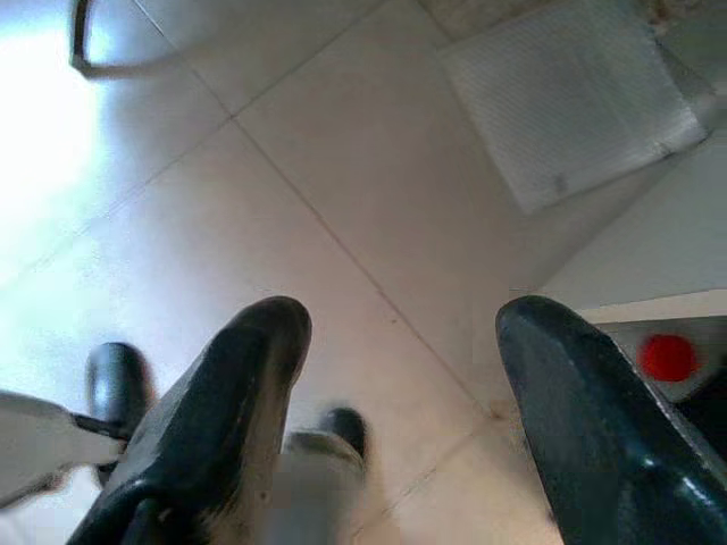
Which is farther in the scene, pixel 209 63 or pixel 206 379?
pixel 209 63

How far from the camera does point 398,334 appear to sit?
609 millimetres

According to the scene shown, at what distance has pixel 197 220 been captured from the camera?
1.999ft

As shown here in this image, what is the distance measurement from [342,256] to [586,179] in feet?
1.115

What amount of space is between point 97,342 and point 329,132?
1.360ft

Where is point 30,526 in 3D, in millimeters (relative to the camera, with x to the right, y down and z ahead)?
(-425, 330, 590)

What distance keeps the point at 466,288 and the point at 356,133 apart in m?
0.254

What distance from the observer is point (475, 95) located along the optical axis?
0.614 meters

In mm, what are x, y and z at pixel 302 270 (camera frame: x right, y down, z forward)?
(-80, 3, 610)

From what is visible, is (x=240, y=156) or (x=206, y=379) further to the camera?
(x=240, y=156)

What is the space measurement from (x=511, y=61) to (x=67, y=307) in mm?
671

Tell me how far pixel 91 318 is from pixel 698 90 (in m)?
0.847

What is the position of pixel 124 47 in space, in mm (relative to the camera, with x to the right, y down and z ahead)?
(-324, -300, 621)

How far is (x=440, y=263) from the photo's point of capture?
2.006 feet

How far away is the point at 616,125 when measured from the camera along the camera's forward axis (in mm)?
605

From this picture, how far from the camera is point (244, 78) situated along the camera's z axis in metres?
0.616

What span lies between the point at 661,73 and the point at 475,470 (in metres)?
0.578

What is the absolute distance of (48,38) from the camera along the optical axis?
622 millimetres

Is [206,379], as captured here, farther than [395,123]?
No

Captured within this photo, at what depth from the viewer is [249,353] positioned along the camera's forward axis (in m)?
0.070

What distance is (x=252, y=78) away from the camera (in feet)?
2.022
